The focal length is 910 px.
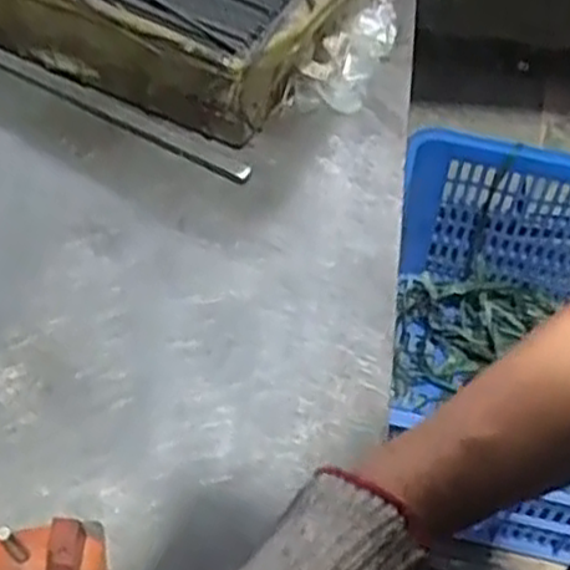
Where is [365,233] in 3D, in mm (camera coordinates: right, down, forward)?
(48, -30, 539)

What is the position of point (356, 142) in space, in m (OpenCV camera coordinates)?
(0.045, -0.089, 0.575)

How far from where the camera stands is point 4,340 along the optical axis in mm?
490

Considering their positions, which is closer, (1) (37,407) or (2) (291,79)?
(1) (37,407)

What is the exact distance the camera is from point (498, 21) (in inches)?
57.58

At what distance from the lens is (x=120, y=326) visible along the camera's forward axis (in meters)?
0.498

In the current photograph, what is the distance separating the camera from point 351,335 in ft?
1.642

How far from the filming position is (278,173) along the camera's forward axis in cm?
55.9

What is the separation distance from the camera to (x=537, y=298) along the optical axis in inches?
50.94

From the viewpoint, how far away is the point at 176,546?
1.438 ft

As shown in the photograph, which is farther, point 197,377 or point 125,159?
point 125,159

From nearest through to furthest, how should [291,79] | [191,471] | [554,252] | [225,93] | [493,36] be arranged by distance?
1. [191,471]
2. [225,93]
3. [291,79]
4. [554,252]
5. [493,36]

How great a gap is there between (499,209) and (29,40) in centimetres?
75.2

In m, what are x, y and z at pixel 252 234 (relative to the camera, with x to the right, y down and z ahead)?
(-0.019, -0.029, 0.536)

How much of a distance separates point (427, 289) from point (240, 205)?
787mm

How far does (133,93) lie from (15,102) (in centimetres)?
7.3

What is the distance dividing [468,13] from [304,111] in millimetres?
1015

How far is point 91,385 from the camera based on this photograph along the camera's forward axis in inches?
18.85

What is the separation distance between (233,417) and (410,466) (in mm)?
145

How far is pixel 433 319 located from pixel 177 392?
0.851 metres

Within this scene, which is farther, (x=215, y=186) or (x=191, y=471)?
(x=215, y=186)

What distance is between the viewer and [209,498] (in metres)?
0.452

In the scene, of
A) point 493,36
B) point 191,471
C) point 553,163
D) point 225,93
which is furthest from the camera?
point 493,36
